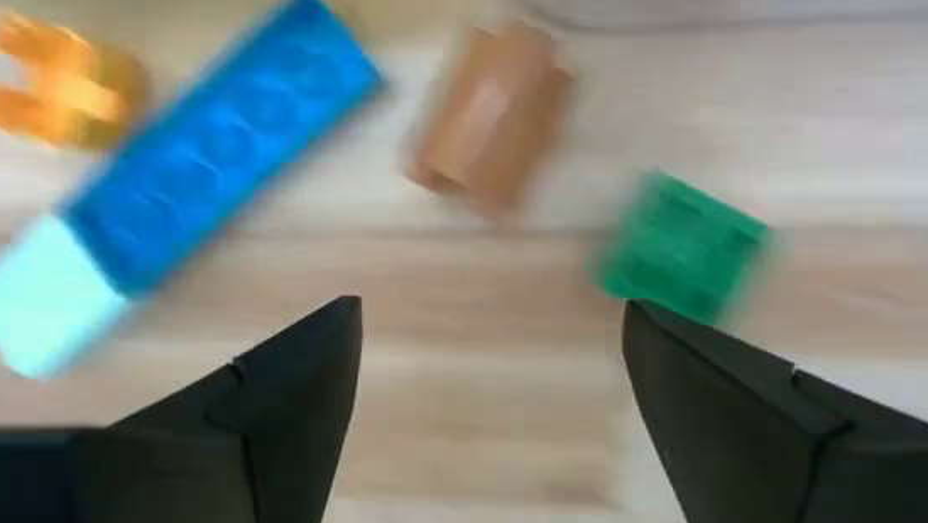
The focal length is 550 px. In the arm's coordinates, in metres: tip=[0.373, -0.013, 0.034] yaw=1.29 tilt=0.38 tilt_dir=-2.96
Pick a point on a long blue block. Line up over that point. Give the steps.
Long blue block: at (223, 139)
Where the gripper would land: (508, 289)
Offset right in the image ≈ -0.077 m
Offset up in the image ≈ 0.041 m
Image right, in the arm's axes = (cos(yaw), sin(yaw)) = (cos(1.29), sin(1.29)) = (0.277, 0.961)
Image up, in the arm's axes = (-sin(yaw), cos(yaw)) = (-0.961, 0.277)
Move = offset right × image right + offset up × image up = -0.077 × (0.277, 0.961) + 0.041 × (-0.961, 0.277) = (-0.061, -0.063) m
Goal = tip + move = (0.373, -0.013) + (-0.061, -0.063) = (0.312, -0.076) m
Length of the move = √((-0.061)² + (-0.063)²) = 0.088 m
Lined up already (within 0.02 m)? 0.088 ≥ 0.02, so no
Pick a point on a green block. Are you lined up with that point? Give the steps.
Green block: at (683, 246)
Where the gripper would land: (508, 289)
Offset right in the image ≈ 0.042 m
Offset up in the image ≈ 0.014 m
Image right, in the arm's axes = (cos(yaw), sin(yaw)) = (cos(1.29), sin(1.29)) = (0.277, 0.961)
Image up, in the arm's axes = (-sin(yaw), cos(yaw)) = (-0.961, 0.277)
Move = offset right × image right + offset up × image up = 0.042 × (0.277, 0.961) + 0.014 × (-0.961, 0.277) = (-0.002, 0.044) m
Goal = tip + move = (0.373, -0.013) + (-0.002, 0.044) = (0.371, 0.031) m
Length of the move = √((-0.002)² + 0.044²) = 0.044 m
Lined up (within 0.02 m)? 0.044 ≥ 0.02, so no
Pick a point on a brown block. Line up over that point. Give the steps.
Brown block: at (492, 121)
Where the gripper would land: (508, 289)
Offset right in the image ≈ -0.002 m
Offset up in the image ≈ 0.043 m
Image right, in the arm's axes = (cos(yaw), sin(yaw)) = (cos(1.29), sin(1.29)) = (0.277, 0.961)
Image up, in the arm's axes = (-sin(yaw), cos(yaw)) = (-0.961, 0.277)
Move = offset right × image right + offset up × image up = -0.002 × (0.277, 0.961) + 0.043 × (-0.961, 0.277) = (-0.042, 0.010) m
Goal = tip + move = (0.373, -0.013) + (-0.042, 0.010) = (0.331, -0.003) m
Length of the move = √((-0.042)² + 0.010²) = 0.043 m
Lined up already (within 0.02 m)? 0.043 ≥ 0.02, so no
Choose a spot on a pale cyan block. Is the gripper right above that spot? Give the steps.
Pale cyan block: at (46, 295)
Where the gripper would land: (508, 289)
Offset right in the image ≈ -0.131 m
Offset up in the image ≈ -0.003 m
Image right, in the arm's axes = (cos(yaw), sin(yaw)) = (cos(1.29), sin(1.29)) = (0.277, 0.961)
Image up, in the arm's axes = (-sin(yaw), cos(yaw)) = (-0.961, 0.277)
Move = offset right × image right + offset up × image up = -0.131 × (0.277, 0.961) + (-0.003) × (-0.961, 0.277) = (-0.033, -0.127) m
Goal = tip + move = (0.373, -0.013) + (-0.033, -0.127) = (0.340, -0.140) m
Length of the move = √((-0.033)² + (-0.127)²) = 0.131 m
Lined up (within 0.02 m)? 0.131 ≥ 0.02, so no
